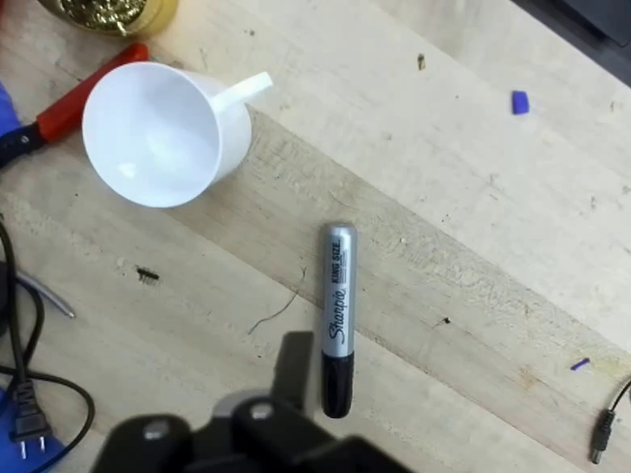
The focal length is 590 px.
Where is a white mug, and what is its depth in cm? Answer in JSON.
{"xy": [164, 133], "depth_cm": 31.3}
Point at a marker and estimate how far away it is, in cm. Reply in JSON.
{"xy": [338, 315], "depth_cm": 39.5}
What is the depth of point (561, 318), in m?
0.410
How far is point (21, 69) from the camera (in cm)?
37.7
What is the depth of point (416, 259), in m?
0.401
